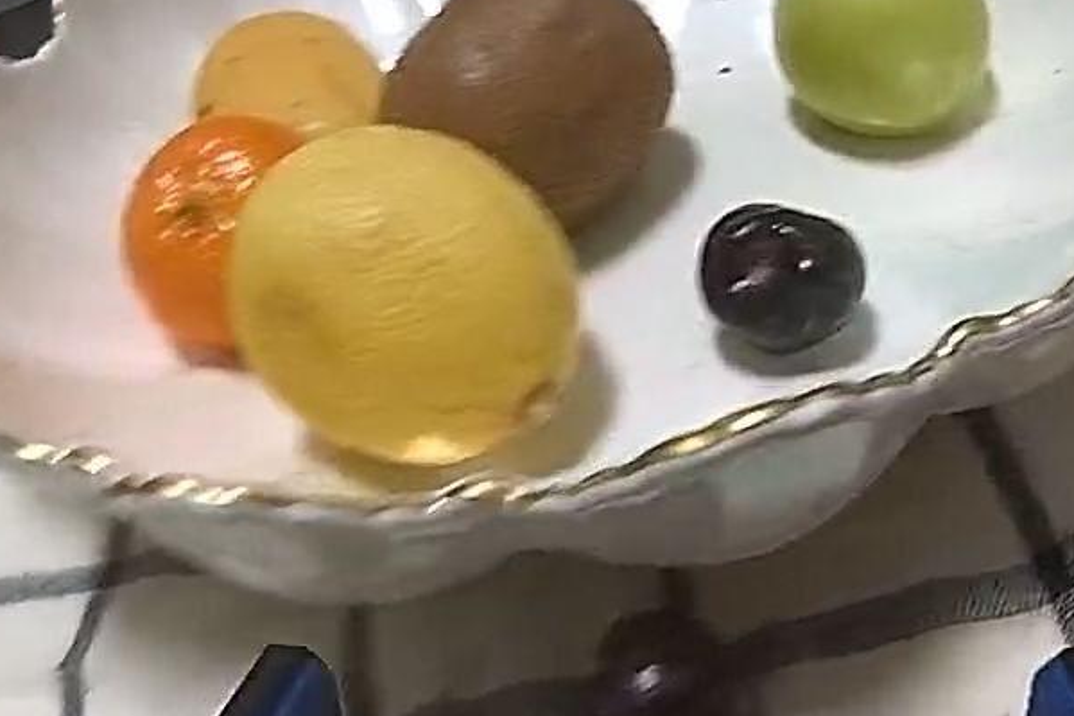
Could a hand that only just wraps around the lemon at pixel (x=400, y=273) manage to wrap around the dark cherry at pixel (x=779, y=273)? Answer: yes
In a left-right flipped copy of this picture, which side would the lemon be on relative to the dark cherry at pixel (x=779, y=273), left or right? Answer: right
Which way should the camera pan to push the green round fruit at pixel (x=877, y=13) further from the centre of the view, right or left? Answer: left
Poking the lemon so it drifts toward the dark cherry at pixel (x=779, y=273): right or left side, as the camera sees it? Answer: left
